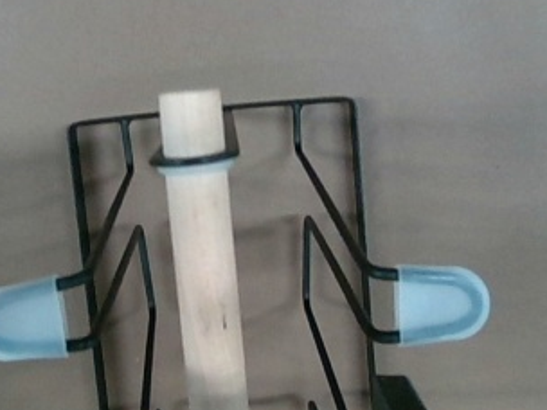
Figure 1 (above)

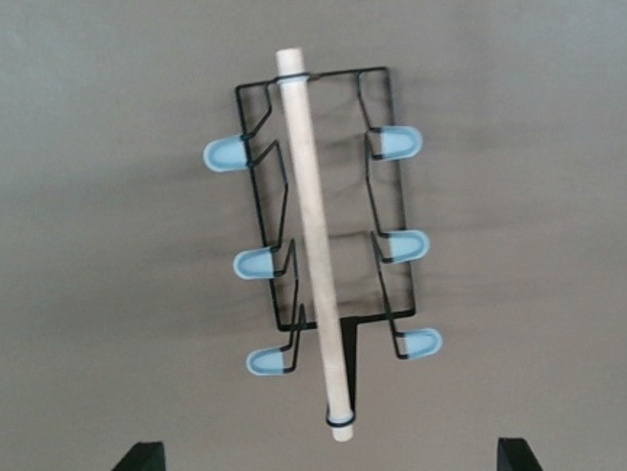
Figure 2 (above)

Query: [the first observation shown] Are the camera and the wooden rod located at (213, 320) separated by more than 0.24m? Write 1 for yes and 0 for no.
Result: 0
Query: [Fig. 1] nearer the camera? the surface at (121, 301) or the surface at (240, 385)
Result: The surface at (240, 385).
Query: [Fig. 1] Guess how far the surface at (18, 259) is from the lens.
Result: 0.323m.
